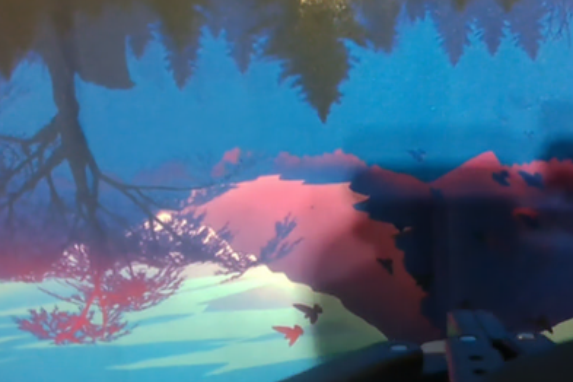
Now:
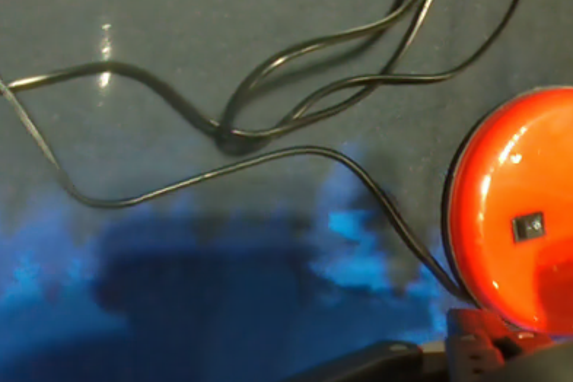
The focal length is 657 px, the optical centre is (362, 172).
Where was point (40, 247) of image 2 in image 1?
[482, 15]
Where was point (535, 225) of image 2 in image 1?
out of view
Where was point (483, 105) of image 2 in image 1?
out of view
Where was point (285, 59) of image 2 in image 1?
out of view
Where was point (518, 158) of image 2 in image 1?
out of view
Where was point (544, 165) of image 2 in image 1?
out of view
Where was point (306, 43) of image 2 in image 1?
out of view
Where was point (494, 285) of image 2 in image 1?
out of view
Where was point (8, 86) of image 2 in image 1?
out of view
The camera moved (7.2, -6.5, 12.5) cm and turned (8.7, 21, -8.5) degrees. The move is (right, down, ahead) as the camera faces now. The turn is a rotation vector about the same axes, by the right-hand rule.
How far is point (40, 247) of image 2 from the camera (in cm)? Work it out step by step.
In image 1: (482, 15)
Lens distortion: small
With the camera's turn undone = (482, 15) rotated by (-8.7, -21, 8.5) degrees = (253, 120)
Shift in x = 253 - 40 = 213 px
Pixels from centre = 253 - 362 = -109 px
Depth = (focal length · move right - pixels from centre · move ahead) / shift = (657 · 7.2 - (-109) · 12.5) / 213 = (4730.4 - (-1362.5)) / 213 = 6092.9 / 213 = 28.6 cm
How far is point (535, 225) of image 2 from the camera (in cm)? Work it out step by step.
In image 1: out of view, so can't triangulate
Depth ≈ 34.9 cm
